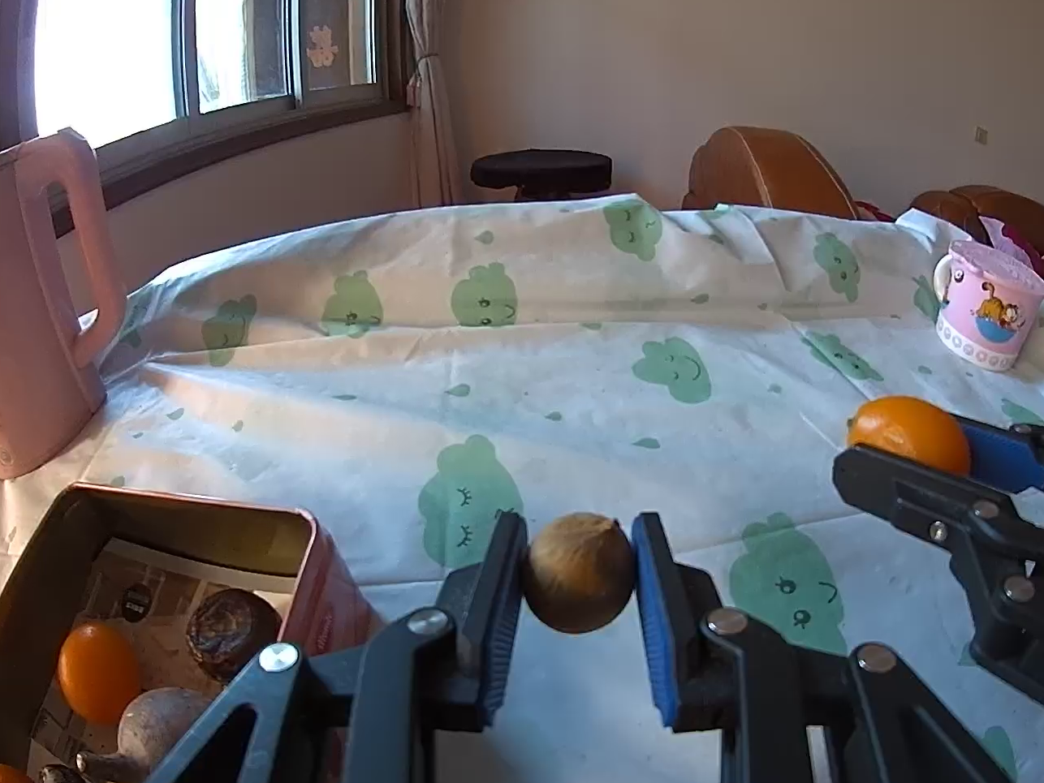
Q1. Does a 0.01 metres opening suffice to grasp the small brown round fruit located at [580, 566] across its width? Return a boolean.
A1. false

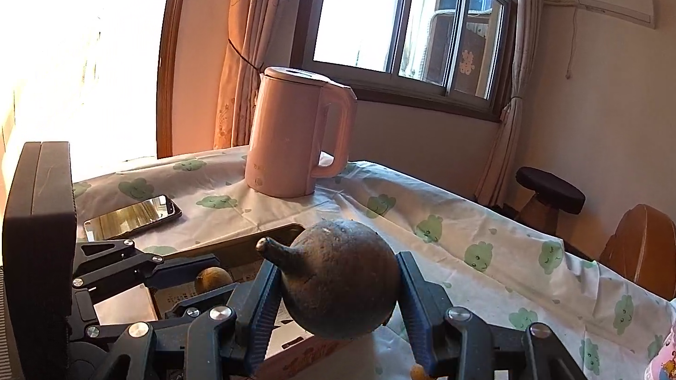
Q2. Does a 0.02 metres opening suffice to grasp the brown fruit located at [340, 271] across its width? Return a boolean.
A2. false

